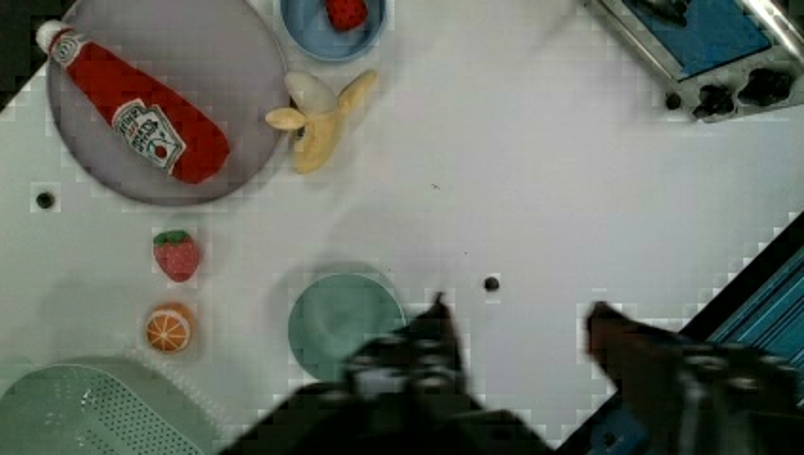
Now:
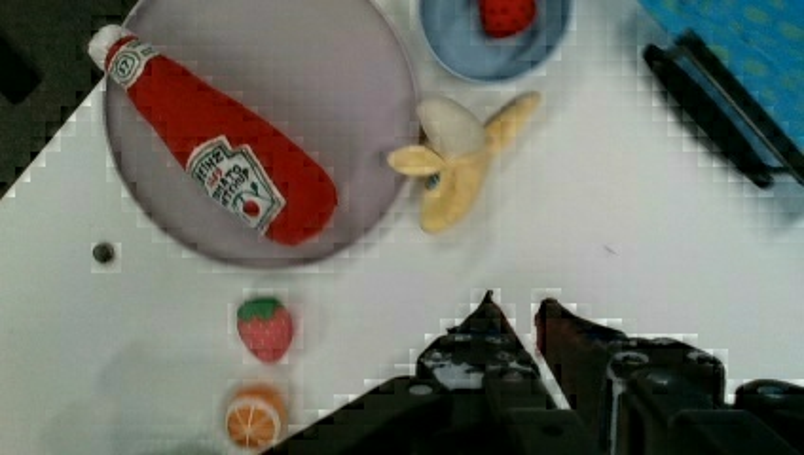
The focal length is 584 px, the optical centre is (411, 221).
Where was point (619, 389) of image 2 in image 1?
on the gripper
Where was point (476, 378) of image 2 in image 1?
on the gripper
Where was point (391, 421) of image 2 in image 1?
on the gripper
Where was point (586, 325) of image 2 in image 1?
on the gripper
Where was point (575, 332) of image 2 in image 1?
on the gripper
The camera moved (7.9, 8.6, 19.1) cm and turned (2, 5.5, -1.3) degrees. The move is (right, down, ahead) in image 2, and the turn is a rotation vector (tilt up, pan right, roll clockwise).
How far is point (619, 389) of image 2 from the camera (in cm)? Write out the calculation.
Same point in image 1: it moves with the camera, so can't triangulate
Estimated depth ≈ 12.1 cm
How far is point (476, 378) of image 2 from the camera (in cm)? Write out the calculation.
Same point in image 1: it moves with the camera, so can't triangulate
Estimated depth ≈ 11.3 cm
